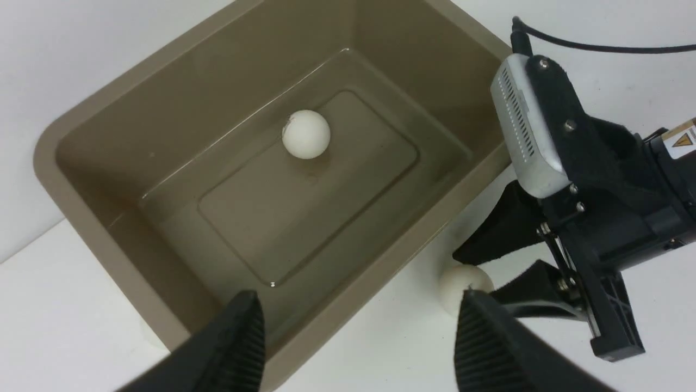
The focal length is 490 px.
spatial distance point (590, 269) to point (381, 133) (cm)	23
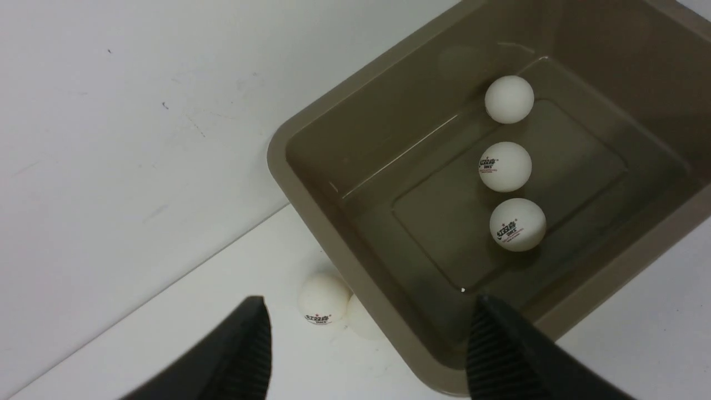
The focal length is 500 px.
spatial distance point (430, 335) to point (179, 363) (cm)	28
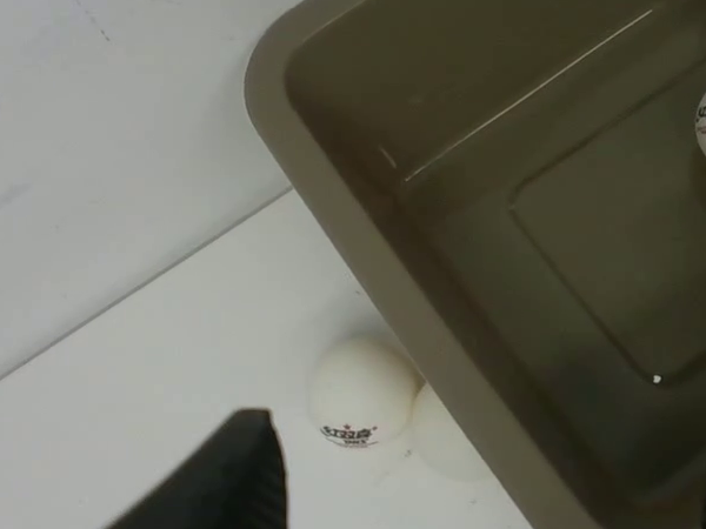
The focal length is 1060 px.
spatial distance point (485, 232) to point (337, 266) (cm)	6
